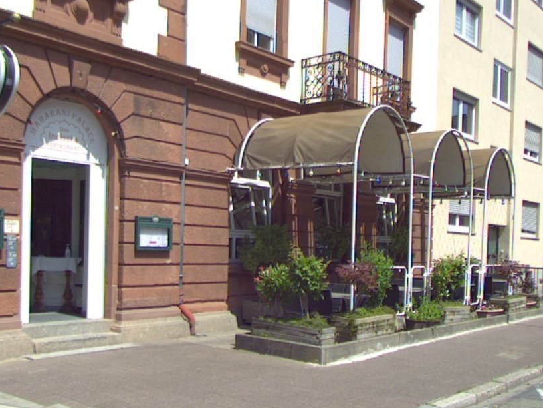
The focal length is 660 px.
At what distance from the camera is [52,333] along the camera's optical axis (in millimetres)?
8637

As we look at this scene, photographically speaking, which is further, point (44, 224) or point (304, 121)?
point (44, 224)

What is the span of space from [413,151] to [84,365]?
6635mm

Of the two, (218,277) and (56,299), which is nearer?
(56,299)

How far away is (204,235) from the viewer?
11.1 m

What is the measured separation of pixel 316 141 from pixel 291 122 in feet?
2.83

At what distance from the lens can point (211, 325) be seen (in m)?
11.0

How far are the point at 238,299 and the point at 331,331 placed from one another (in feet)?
11.6

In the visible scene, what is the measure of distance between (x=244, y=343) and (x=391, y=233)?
7855mm

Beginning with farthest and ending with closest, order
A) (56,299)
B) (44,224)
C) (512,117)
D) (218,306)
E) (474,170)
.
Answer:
(512,117), (474,170), (44,224), (218,306), (56,299)

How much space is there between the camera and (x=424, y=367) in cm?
848

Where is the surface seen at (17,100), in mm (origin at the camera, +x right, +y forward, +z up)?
(-3233, 8231, 1260)

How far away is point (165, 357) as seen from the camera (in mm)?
8307

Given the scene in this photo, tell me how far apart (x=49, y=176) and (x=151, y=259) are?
7.69 feet

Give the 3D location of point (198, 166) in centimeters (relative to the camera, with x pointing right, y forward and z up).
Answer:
(-124, 1105, 60)

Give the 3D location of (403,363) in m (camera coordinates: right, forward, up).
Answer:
(1.68, 8.54, -1.97)

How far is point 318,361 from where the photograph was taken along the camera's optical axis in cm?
840

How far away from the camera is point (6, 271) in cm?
802

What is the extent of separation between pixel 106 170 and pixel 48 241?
3519 millimetres

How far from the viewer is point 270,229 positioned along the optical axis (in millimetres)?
12058

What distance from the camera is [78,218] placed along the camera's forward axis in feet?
35.2

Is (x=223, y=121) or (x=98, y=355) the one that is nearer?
(x=98, y=355)

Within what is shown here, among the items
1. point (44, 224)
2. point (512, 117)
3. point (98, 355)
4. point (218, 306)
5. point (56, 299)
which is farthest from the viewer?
point (512, 117)
